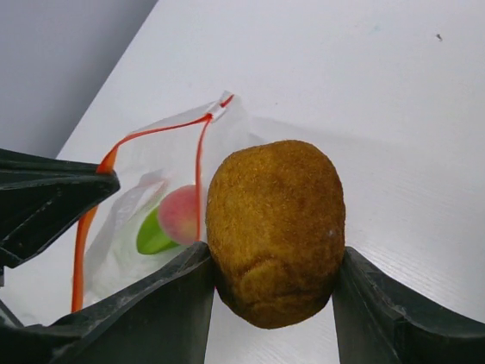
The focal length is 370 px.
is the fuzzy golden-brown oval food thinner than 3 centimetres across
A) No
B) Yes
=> A
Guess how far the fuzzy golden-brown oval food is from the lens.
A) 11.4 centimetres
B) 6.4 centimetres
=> A
